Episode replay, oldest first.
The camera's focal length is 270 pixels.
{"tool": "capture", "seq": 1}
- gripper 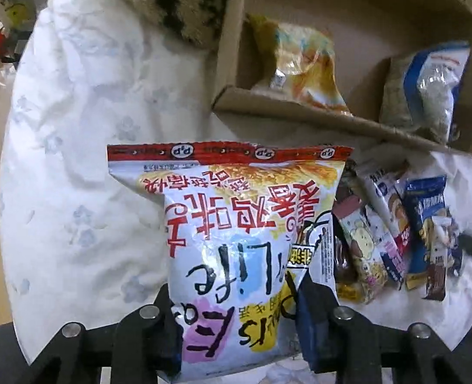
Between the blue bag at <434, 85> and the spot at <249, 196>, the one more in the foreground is the spot at <249, 196>.
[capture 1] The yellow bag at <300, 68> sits 19 centimetres from the camera.
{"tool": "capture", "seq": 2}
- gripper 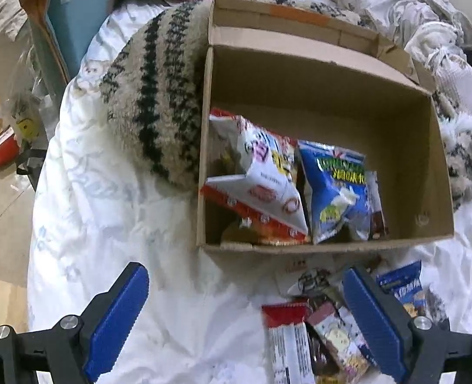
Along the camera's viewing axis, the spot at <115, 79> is 30 centimetres out.
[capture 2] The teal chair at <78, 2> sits 36 centimetres from the camera.
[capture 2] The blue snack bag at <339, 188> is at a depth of 26 centimetres.
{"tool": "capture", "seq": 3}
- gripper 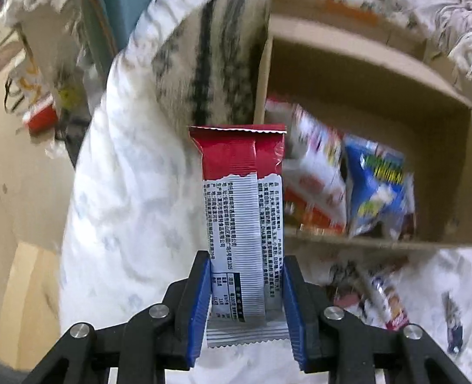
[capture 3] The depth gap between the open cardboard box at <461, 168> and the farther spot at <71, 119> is 29 centimetres.
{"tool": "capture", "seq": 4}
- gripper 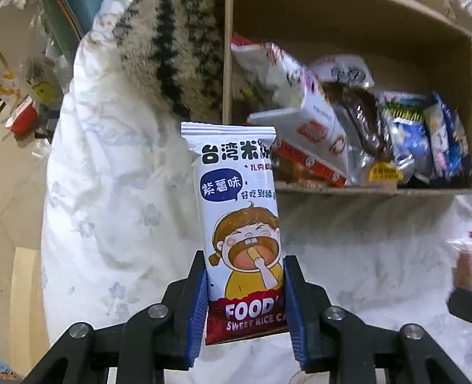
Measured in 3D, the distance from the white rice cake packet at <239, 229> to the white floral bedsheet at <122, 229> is 17 centimetres.
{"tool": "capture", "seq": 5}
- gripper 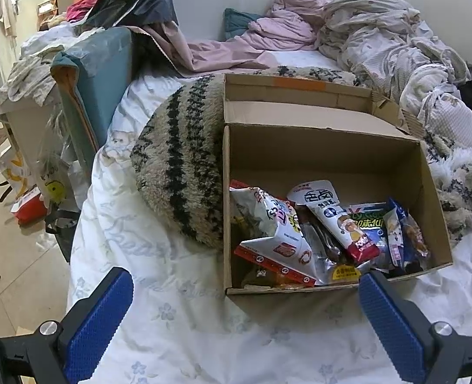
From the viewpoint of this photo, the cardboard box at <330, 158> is 36 centimetres away.
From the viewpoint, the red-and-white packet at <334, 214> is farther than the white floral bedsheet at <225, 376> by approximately 7 centimetres.
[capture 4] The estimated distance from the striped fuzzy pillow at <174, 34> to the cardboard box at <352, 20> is 19 centimetres.
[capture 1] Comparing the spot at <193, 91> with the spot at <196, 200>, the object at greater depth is the spot at <193, 91>.
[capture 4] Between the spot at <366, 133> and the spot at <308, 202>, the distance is 9 centimetres.
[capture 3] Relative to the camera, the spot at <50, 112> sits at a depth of 86 centimetres.
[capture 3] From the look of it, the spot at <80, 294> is 24 centimetres from the camera.
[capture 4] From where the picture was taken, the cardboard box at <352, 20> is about 22 centimetres away.
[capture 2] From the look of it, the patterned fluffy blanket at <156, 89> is 29 centimetres from the camera.
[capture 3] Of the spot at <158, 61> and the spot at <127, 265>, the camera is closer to the spot at <127, 265>.
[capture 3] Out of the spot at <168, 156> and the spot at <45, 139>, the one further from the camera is the spot at <45, 139>.
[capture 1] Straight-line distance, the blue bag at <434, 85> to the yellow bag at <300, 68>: 13 centimetres.
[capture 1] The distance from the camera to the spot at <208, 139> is 21 centimetres.
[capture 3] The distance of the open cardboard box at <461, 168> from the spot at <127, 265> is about 42 centimetres.
